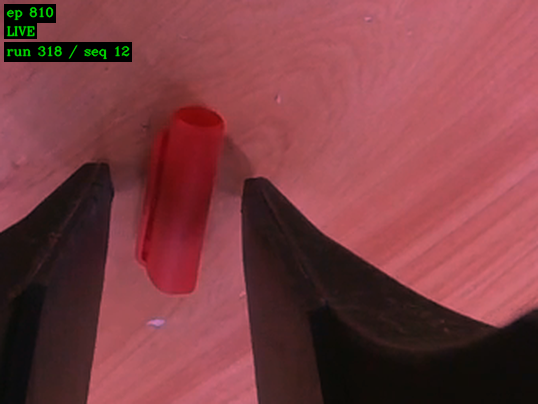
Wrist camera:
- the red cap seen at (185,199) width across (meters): 0.014
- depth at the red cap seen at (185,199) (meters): 0.143
